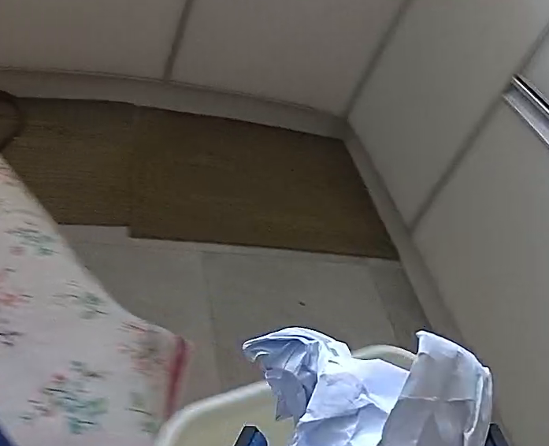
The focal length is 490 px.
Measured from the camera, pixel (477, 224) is 0.632m away.
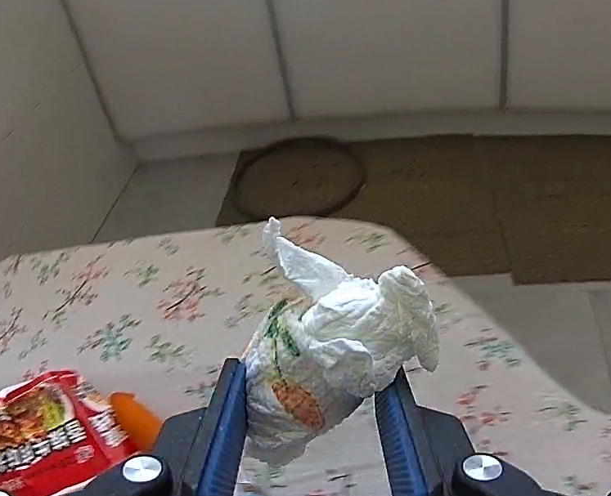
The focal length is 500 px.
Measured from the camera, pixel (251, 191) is 0.949m away.
